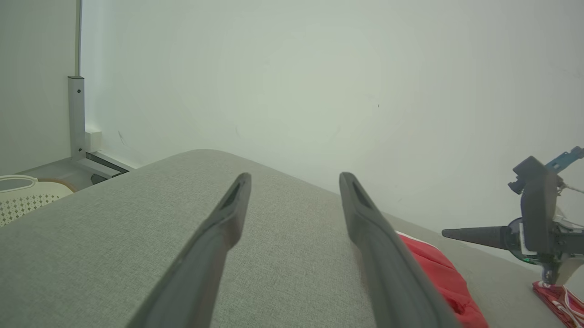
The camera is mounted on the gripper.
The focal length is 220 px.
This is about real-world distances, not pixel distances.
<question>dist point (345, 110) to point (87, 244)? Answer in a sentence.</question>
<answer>From point (345, 110) to point (87, 244) it is 65.5 cm.</answer>
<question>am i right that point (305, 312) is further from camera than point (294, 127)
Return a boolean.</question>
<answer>false</answer>
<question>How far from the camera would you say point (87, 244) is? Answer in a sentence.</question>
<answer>The scene depth at point (87, 244) is 25.8 cm.</answer>
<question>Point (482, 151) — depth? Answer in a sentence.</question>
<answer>The picture puts point (482, 151) at a depth of 63.6 cm.</answer>
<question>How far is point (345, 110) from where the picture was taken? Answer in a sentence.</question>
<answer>The distance from the camera to point (345, 110) is 68.5 cm.</answer>
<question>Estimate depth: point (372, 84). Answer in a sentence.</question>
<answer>Point (372, 84) lies at roughly 64.8 cm from the camera.</answer>
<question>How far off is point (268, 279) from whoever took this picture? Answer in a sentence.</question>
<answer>Point (268, 279) lies at roughly 27.9 cm from the camera.</answer>
